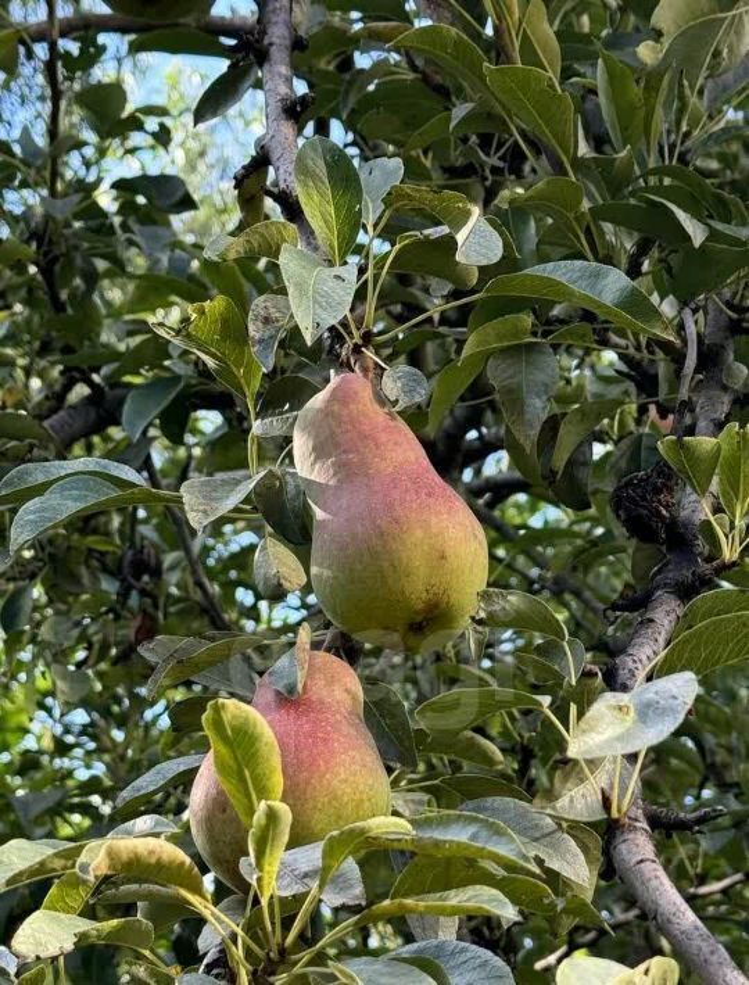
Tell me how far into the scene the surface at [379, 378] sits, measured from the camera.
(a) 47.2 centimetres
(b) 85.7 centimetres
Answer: (b) 85.7 centimetres
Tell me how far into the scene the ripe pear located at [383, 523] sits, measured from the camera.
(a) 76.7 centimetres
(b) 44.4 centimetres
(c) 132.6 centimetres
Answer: (a) 76.7 centimetres
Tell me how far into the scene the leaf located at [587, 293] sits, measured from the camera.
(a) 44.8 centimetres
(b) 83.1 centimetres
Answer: (b) 83.1 centimetres
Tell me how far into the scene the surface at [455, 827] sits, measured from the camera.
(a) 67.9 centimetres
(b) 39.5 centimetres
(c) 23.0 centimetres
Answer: (a) 67.9 centimetres
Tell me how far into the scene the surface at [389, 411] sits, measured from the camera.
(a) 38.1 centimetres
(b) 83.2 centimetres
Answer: (b) 83.2 centimetres
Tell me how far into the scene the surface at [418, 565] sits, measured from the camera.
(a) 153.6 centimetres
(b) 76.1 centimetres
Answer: (b) 76.1 centimetres
